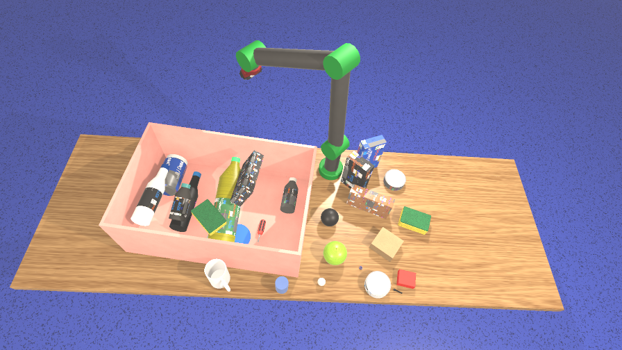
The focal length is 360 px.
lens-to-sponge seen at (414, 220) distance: 1.35m
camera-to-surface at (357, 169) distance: 1.32m
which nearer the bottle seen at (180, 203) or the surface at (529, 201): the bottle seen at (180, 203)
